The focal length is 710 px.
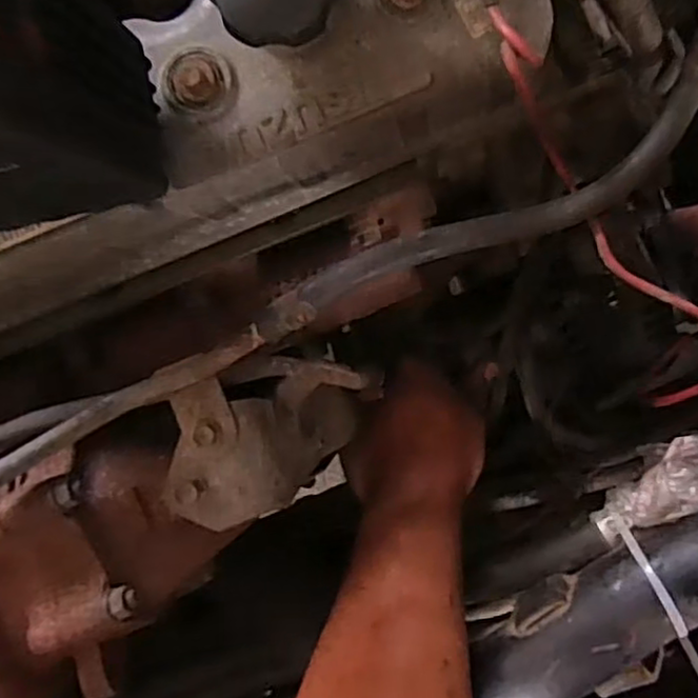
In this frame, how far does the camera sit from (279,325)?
32.8 cm

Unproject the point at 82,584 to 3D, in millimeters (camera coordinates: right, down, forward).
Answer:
(-119, 106, 351)

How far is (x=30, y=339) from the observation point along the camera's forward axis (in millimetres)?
387

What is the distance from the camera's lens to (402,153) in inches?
14.44

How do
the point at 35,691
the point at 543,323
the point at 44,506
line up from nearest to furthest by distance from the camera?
1. the point at 44,506
2. the point at 35,691
3. the point at 543,323

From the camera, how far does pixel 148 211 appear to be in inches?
13.16

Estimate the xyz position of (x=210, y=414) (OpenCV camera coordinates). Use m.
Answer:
(-0.064, 0.030, 0.348)

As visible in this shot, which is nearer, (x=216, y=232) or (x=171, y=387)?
(x=171, y=387)

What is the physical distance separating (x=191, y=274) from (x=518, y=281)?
0.803ft

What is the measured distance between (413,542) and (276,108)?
0.787 feet

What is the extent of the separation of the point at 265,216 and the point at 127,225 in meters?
0.072

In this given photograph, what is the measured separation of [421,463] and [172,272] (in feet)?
0.598

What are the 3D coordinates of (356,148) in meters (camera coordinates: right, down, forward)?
(0.004, -0.101, 0.347)

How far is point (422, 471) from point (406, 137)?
0.198m

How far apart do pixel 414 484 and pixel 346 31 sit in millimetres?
253

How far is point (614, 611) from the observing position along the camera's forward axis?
35.1 cm

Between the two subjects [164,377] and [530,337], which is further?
[530,337]

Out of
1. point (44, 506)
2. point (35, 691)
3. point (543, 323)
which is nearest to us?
point (44, 506)

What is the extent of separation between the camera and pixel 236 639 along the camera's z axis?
1.738ft

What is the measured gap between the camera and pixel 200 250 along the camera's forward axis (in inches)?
15.52

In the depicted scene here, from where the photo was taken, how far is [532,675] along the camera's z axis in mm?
366

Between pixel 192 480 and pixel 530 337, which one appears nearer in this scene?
pixel 192 480

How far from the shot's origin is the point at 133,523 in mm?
355
